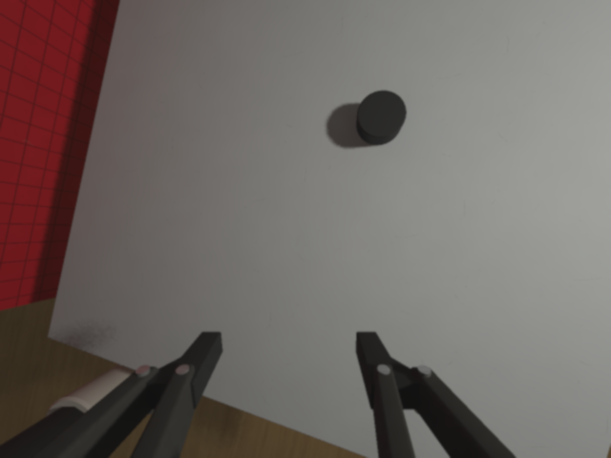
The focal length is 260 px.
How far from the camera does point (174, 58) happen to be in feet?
1.098

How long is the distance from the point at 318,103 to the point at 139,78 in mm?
244

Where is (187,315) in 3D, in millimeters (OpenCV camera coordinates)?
(-151, 111, 330)

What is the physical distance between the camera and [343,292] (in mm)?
299

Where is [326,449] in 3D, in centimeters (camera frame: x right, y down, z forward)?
(9.7, 99.5, 115.9)

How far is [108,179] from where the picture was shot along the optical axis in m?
0.349

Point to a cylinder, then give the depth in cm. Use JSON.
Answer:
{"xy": [380, 117], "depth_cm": 26.9}

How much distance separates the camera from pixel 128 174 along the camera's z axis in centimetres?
34.4

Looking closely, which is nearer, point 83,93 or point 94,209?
point 94,209

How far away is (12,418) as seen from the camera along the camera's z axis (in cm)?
143.0

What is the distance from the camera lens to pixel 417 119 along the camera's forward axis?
28.8cm

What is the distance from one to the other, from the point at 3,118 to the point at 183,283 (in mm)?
356

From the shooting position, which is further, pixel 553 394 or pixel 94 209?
pixel 94 209

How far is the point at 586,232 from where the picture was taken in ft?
0.858

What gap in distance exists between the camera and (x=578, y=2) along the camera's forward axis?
0.866 ft

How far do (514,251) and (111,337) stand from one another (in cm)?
50.3

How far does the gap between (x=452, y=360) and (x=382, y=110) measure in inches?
10.99

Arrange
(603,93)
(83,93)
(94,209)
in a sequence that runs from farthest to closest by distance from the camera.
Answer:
(83,93) → (94,209) → (603,93)
